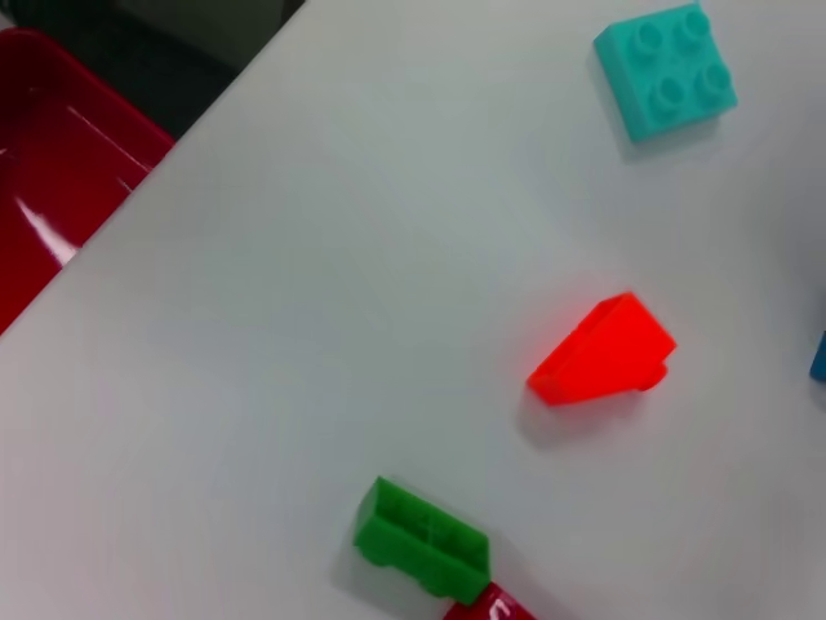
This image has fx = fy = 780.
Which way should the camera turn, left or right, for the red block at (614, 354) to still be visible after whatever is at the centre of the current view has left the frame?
right

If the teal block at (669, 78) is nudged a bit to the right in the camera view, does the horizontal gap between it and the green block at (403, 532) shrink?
no

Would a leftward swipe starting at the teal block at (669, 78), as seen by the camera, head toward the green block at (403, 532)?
yes

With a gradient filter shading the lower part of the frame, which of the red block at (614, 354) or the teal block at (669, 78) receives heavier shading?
the red block

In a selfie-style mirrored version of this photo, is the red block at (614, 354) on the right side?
no

